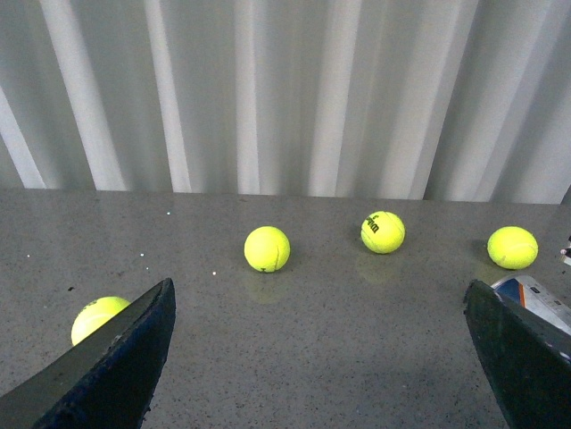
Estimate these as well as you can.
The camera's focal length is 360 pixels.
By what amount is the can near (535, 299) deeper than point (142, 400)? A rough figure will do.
324 millimeters

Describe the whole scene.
Several yellow-green tennis balls are spread over a dark flat surface, with a pale, ridged wall or curtain behind it. A silver and blue can-like object is partly visible on the right. Two dark gripper fingers reach in from the lower corners.

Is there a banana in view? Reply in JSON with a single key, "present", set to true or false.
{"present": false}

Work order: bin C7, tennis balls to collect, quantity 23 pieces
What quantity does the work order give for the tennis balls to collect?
The work order gives a quantity of 23 pieces.

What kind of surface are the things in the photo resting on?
A dark grey, speckled flat surface

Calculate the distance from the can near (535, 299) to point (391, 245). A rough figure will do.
201 millimeters

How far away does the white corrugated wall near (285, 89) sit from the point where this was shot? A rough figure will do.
641 millimeters

